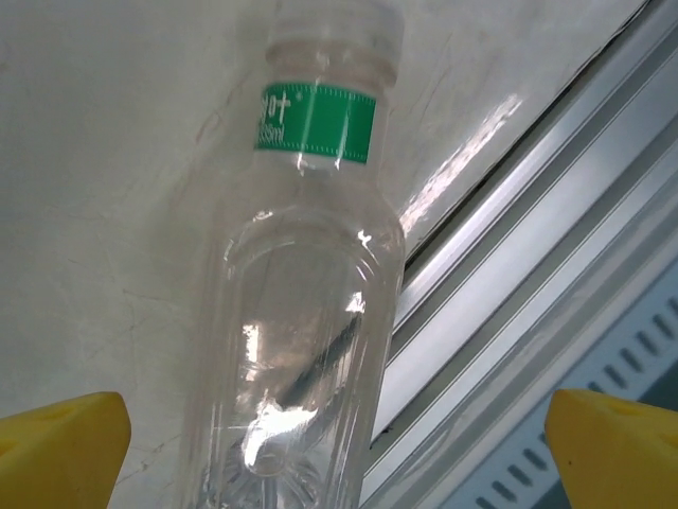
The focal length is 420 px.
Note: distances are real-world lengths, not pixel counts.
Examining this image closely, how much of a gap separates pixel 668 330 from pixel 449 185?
0.133 m

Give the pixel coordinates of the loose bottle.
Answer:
(308, 298)

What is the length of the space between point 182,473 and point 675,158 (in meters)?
0.248

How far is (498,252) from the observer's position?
17.5cm

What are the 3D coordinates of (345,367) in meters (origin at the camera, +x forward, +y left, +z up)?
(0.163, -0.005, -0.044)

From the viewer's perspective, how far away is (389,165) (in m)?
0.162

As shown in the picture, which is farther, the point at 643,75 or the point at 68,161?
the point at 643,75

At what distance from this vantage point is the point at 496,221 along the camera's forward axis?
17.2 cm

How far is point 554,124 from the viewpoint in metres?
0.166

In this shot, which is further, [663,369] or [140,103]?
[663,369]

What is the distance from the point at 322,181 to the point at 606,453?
0.086 m

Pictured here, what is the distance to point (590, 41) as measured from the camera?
0.164 m

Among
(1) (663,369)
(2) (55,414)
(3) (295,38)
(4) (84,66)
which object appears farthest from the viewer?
(1) (663,369)

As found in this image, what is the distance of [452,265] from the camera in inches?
6.80

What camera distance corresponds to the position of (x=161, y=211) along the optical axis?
0.152 meters

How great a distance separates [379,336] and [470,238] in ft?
0.182

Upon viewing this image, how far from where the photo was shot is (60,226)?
14.8 centimetres

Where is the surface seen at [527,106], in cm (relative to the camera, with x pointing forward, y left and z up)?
(16.5, -7.8, 6.0)
